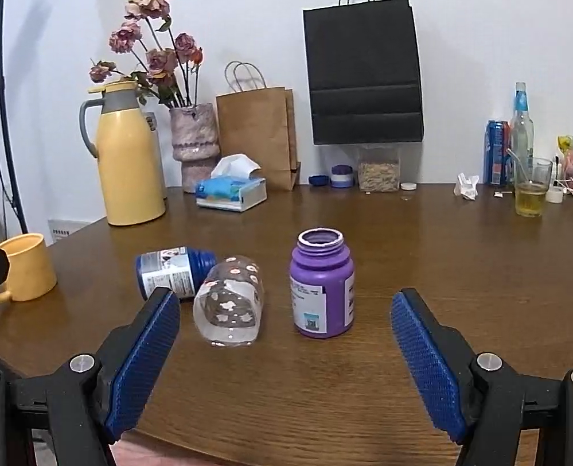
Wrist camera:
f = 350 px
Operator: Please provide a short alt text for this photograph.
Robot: Two gripper fingers face several containers on a brown wooden table, with household items behind them.
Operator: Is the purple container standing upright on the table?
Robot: Yes, it is upright.
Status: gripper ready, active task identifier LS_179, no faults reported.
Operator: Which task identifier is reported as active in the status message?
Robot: LS_179
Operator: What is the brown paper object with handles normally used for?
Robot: Carrying goods or shopping
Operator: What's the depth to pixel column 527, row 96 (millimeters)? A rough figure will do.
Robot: 693mm
